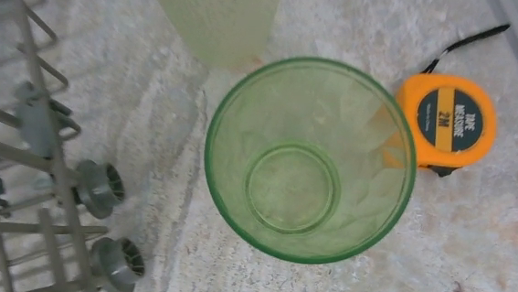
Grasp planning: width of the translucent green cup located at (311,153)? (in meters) Side to side, the width of the translucent green cup located at (311,153) is about 0.083 meters.
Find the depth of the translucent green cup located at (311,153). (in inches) The translucent green cup located at (311,153) lies at roughly 9.0 inches from the camera.
